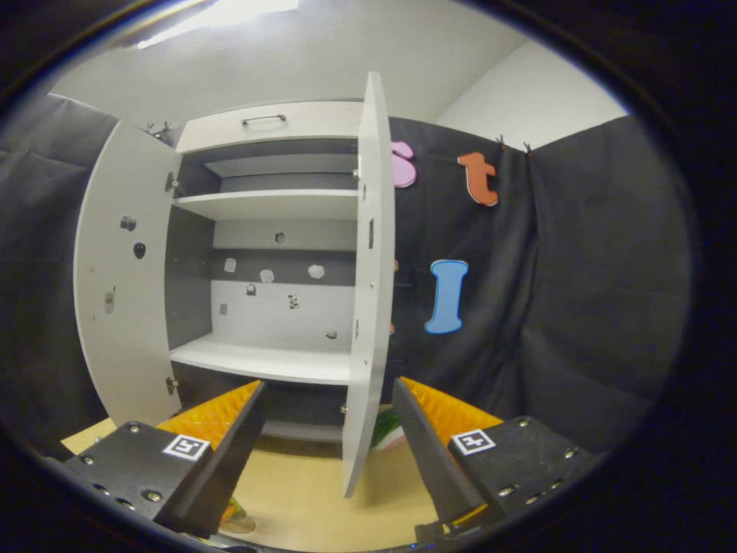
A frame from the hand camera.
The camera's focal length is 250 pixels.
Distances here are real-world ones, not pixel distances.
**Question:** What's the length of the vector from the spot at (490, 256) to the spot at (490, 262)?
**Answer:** I get 24 millimeters.

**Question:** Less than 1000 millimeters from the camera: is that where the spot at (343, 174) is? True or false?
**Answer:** true

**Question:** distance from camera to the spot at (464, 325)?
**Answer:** About 881 millimeters.

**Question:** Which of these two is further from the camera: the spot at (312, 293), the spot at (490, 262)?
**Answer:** The more distant is the spot at (490, 262).

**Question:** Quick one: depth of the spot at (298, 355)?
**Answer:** About 643 millimeters from the camera.

